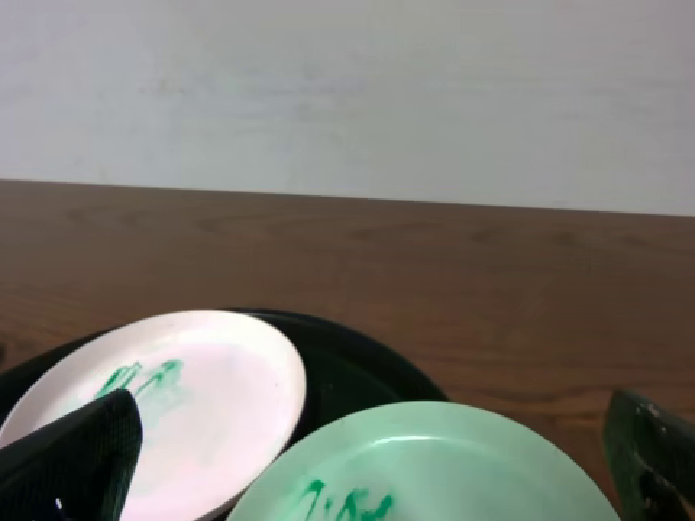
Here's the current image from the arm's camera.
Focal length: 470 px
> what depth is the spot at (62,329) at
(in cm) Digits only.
43.3
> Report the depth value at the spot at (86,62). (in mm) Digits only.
652
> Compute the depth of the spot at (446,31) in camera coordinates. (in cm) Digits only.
53.2
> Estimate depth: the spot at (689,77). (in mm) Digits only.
499
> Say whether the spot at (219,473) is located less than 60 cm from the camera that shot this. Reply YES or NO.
YES
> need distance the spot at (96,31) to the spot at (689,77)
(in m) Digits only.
0.729
